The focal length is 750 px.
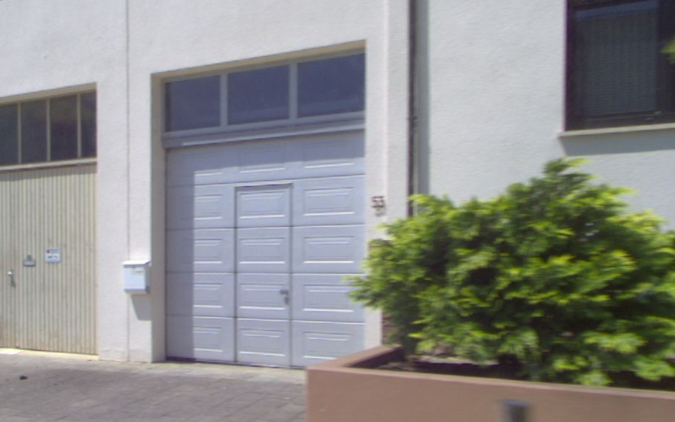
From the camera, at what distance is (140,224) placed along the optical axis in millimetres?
9770

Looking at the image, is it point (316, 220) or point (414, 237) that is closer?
point (414, 237)

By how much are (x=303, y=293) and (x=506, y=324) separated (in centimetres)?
397

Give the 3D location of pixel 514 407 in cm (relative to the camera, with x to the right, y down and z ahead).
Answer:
(113, 122, 495)

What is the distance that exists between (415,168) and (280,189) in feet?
6.17

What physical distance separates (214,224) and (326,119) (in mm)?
1961

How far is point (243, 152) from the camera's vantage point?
955 cm

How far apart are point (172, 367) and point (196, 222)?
1.85m

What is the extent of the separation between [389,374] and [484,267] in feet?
3.23

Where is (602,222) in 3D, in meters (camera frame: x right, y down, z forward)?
(1.99, 0.10, 6.09)

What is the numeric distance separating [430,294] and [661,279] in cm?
167

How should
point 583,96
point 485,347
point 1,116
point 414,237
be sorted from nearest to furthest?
point 485,347, point 414,237, point 583,96, point 1,116

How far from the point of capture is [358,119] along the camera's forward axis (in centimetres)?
885

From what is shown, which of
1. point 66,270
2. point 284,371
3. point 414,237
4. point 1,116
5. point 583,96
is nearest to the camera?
point 414,237

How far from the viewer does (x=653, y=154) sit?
750 cm

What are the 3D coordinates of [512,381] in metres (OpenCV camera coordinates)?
(1.30, 1.24, 5.78)

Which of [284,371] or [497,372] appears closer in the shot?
[497,372]

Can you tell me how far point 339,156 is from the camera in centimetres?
902

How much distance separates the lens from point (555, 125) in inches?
308

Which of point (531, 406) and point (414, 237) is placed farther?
point (414, 237)

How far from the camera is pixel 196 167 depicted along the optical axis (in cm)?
982

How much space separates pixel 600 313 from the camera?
17.8 feet

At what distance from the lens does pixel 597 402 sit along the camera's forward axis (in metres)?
4.77
